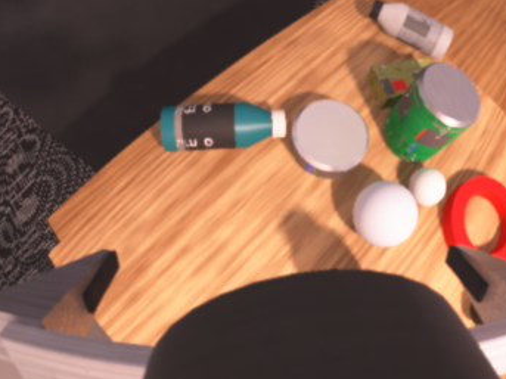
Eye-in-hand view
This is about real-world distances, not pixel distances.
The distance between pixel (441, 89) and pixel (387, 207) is 12.5 centimeters.
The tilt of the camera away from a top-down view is 15°.
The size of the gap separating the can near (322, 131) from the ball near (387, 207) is 2.5 centimeters.
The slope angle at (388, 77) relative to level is 1°.
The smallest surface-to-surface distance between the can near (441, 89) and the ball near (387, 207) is 4.7 centimeters.
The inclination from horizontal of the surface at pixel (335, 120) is 0°.
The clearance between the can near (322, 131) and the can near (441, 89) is 3.0 centimeters.
